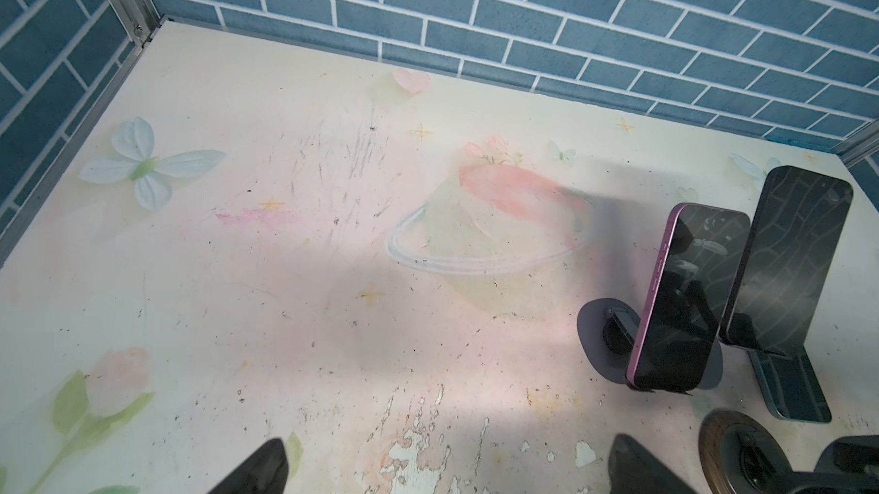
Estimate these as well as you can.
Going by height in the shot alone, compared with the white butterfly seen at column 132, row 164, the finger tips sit lower.
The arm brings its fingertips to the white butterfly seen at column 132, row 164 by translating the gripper 0.309 metres to the left, 0.023 metres up and 0.277 metres forward.
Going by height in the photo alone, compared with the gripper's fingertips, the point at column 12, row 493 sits lower.
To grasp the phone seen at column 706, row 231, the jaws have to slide right.
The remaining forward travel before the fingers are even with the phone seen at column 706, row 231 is 0.175 metres.
